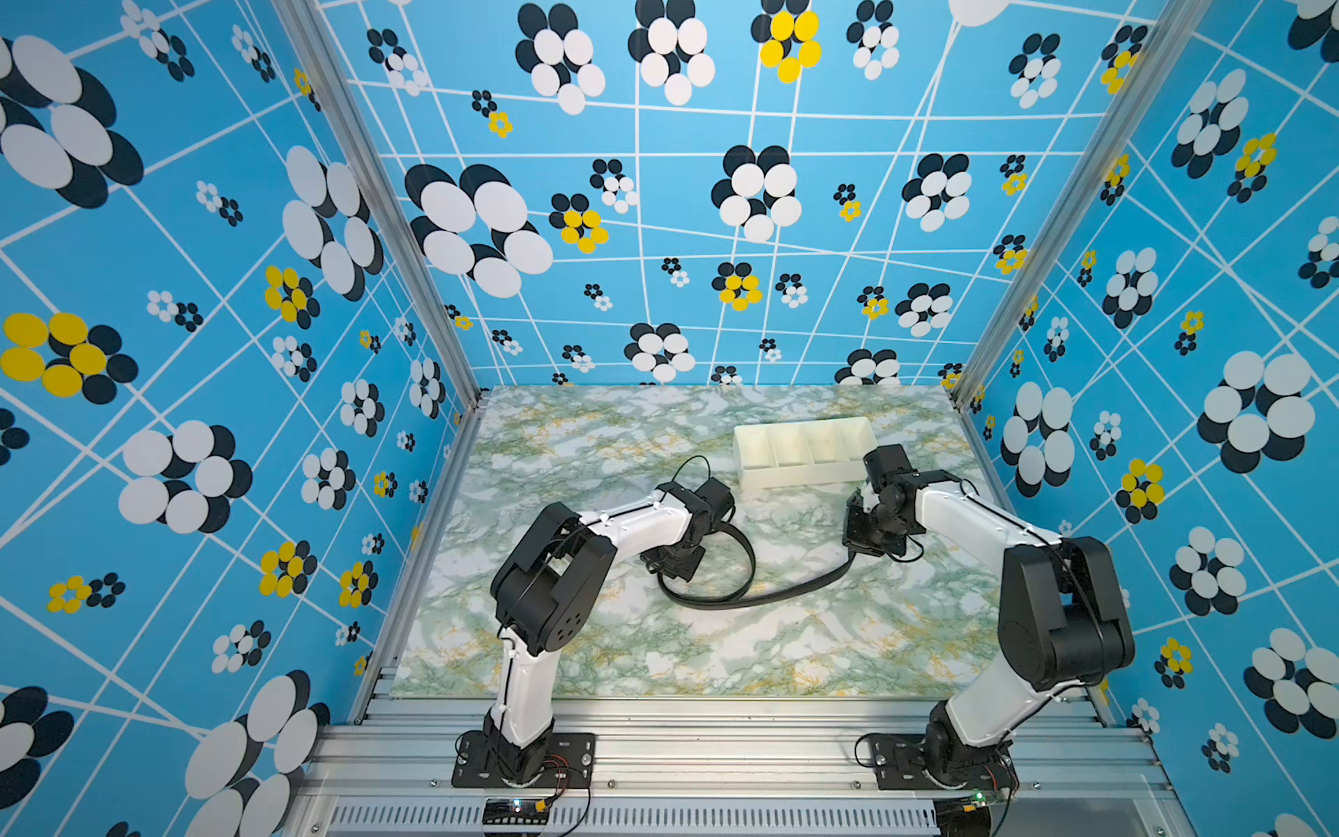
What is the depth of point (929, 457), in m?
1.114
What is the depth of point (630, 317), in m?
1.113
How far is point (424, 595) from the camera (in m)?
0.932
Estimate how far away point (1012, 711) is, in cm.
55.4
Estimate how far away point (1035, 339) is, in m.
1.020
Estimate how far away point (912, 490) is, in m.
0.675
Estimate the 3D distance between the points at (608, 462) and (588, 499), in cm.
9.4
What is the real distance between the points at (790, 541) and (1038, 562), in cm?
53.2
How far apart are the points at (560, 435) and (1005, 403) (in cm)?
96.1
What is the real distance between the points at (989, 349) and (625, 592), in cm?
93.5
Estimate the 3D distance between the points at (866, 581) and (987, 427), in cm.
52.2
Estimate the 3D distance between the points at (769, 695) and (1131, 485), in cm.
65.2
